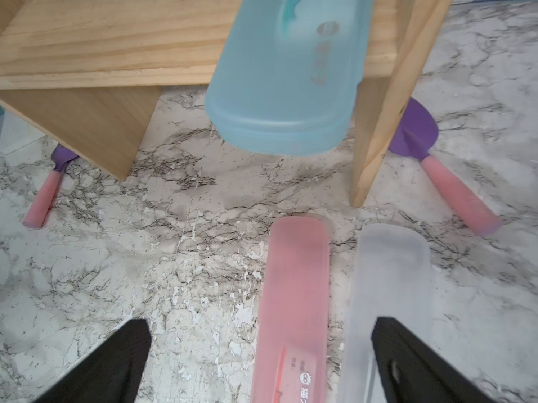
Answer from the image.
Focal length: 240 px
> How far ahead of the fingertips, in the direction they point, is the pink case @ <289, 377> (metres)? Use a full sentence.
The fingertips would come level with the pink case @ <289, 377> after a forward move of 0.087 metres.
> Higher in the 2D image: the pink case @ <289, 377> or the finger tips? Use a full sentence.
The finger tips are higher in the 2D image.
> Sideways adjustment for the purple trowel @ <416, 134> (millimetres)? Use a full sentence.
Measured left/right from the fingertips, the purple trowel @ <416, 134> sits 220 millimetres to the right.
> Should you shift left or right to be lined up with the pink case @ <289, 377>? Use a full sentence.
From the hand's current position, the pink case @ <289, 377> is to the right.
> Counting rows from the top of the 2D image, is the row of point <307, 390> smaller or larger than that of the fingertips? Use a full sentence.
The row number is larger for point <307, 390>.
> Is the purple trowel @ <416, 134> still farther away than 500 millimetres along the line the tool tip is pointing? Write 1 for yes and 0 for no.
0
